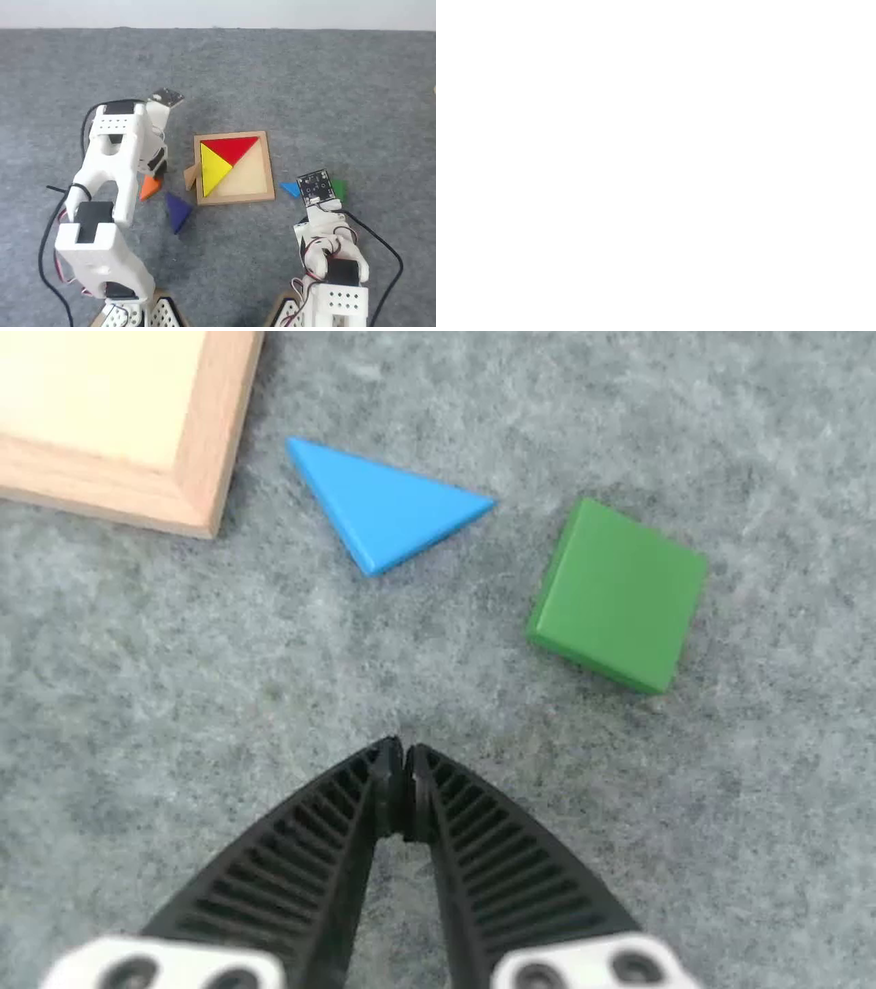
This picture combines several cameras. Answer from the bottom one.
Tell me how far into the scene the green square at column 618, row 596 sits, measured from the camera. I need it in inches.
about 5.6 in
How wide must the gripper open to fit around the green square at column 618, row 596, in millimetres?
about 36 mm
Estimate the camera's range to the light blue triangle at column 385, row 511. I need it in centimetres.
about 13.5 cm
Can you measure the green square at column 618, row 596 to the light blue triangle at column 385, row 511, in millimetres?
about 57 mm
